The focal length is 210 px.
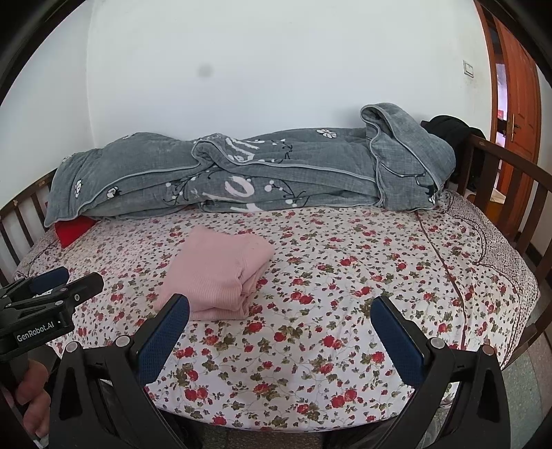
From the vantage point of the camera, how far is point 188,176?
671mm

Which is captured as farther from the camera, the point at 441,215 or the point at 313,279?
the point at 441,215

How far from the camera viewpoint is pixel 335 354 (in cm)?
27.9

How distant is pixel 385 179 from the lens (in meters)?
0.60

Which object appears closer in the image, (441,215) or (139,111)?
(441,215)

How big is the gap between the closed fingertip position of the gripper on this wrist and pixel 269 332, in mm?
222

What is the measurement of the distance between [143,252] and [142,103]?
2.706 ft

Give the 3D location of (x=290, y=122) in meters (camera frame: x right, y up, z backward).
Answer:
(0.048, 0.503, -0.855)

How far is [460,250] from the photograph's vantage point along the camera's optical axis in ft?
1.35

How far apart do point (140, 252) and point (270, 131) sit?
2.386 feet

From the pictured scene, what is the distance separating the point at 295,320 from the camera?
32.9 centimetres

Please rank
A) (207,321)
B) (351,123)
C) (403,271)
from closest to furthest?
(207,321) → (403,271) → (351,123)

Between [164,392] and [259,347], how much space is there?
195 mm

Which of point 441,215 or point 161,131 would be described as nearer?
point 441,215

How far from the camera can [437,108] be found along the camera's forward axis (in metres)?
0.73

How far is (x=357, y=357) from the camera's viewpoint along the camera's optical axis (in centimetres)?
26.9

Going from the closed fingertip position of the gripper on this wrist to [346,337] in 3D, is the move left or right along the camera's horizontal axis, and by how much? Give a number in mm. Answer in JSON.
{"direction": "right", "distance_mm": 104}

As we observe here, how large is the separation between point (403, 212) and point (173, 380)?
2.495 feet

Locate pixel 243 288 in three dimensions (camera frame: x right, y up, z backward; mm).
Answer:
(-64, -93, -359)

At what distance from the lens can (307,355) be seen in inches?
11.21

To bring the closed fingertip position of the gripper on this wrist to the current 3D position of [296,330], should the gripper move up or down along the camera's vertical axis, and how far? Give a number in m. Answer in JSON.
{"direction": "down", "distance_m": 0.116}

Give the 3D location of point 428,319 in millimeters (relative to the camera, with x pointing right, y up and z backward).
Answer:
(259, -147, -282)

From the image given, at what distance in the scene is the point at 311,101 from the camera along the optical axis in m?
0.80

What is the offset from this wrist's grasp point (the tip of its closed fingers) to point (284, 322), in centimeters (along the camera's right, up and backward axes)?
(0.7, -10.7, -19.9)

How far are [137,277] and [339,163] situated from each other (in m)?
0.67

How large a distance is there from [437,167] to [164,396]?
0.92 meters

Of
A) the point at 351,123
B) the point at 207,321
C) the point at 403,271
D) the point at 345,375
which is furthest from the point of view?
the point at 351,123
